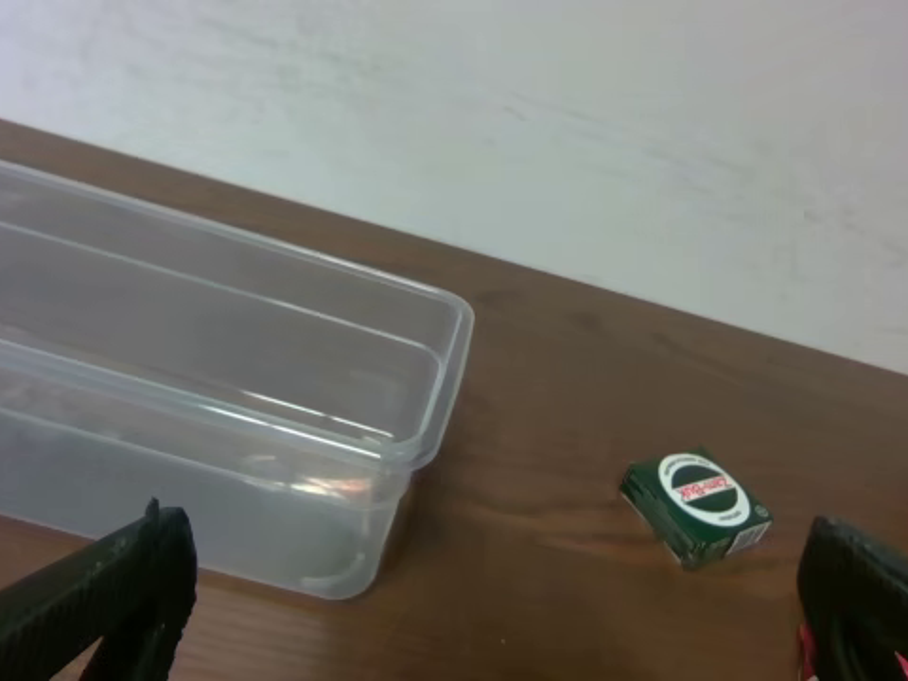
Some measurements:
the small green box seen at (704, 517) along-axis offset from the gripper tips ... 19.3 cm
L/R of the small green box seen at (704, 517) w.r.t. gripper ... right
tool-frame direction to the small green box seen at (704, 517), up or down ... down
